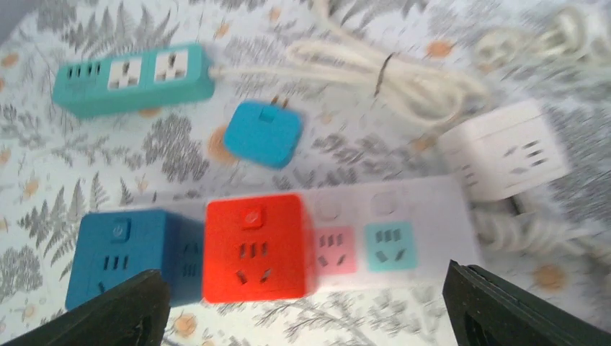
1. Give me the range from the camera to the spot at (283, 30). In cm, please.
33.8 cm.
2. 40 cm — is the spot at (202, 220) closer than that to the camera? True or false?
True.
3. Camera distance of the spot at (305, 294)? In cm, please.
16.4 cm.
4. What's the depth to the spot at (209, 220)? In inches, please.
7.3 in.
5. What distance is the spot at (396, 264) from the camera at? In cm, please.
21.9 cm.
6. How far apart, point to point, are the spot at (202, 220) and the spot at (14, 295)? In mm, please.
192 mm.
